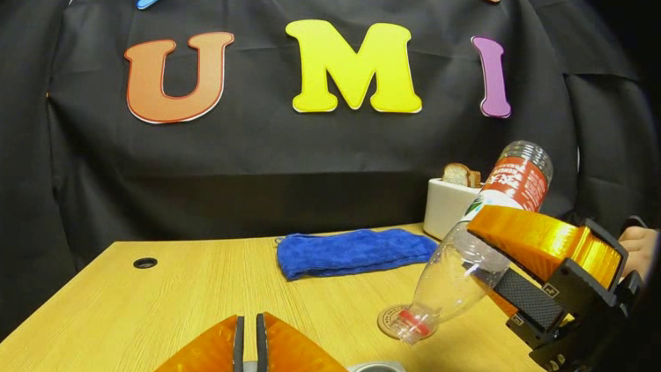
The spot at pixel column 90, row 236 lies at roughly 54.3 cm from the camera.
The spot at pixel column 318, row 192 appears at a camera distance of 69.2 cm.
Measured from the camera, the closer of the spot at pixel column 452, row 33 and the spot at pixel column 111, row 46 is the spot at pixel column 111, row 46.
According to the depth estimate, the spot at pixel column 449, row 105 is 72.6 cm from the camera.
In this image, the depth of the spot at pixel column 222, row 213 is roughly 64.9 cm.
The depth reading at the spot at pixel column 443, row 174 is 70.6 cm.
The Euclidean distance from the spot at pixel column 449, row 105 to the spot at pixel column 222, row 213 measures 70.0 cm.
